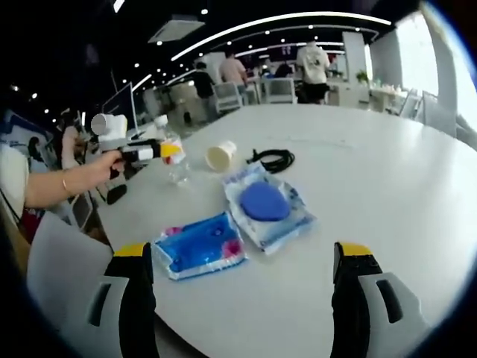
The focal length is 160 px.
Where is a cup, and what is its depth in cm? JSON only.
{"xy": [219, 156], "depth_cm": 40.5}
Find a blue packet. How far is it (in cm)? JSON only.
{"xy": [206, 246], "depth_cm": 22.9}
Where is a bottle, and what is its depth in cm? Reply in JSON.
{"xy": [177, 163], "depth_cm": 35.5}
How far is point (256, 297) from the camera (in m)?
0.156
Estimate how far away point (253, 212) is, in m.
0.266
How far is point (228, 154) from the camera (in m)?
0.395
